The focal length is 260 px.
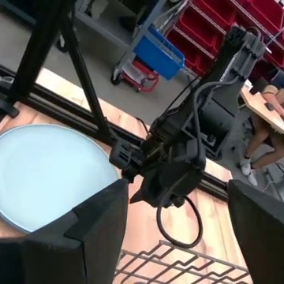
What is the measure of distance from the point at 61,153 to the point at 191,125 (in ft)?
0.996

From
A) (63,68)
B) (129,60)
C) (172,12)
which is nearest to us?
(63,68)

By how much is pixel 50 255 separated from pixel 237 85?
46.0 centimetres

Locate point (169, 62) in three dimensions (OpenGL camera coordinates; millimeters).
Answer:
(265, 767, -2465)

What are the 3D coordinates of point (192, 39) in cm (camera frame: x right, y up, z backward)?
(64.8, 131.7, -326.5)

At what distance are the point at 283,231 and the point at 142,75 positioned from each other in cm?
267.9

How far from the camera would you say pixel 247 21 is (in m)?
3.192

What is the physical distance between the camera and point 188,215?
682mm

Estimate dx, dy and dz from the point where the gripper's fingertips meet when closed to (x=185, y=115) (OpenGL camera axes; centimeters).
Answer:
(5.8, 6.3, -32.1)

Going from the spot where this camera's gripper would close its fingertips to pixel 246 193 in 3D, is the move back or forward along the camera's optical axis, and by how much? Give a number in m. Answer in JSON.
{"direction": "back", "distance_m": 0.021}

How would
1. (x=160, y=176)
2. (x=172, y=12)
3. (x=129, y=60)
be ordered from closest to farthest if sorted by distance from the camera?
(x=160, y=176) < (x=129, y=60) < (x=172, y=12)

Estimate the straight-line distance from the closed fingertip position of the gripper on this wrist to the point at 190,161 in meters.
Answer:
0.265

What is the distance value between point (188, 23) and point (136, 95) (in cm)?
135.4

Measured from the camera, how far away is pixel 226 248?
0.677 meters

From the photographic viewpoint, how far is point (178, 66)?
2.467 metres

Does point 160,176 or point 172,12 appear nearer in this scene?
point 160,176

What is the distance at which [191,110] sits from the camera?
0.410 m

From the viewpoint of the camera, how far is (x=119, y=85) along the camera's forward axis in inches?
102.45

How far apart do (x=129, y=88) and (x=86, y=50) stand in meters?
0.583

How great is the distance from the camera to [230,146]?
10.168 feet

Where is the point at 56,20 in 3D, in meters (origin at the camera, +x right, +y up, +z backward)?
(-0.161, 0.229, -0.489)

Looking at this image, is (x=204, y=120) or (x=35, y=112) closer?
(x=204, y=120)

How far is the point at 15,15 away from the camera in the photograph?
93.81 inches

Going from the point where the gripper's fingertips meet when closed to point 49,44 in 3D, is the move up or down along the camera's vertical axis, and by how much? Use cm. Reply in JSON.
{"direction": "up", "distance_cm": 21.5}

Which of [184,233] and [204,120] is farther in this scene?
[184,233]

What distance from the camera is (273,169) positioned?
341.0cm

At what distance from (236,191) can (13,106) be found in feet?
1.972
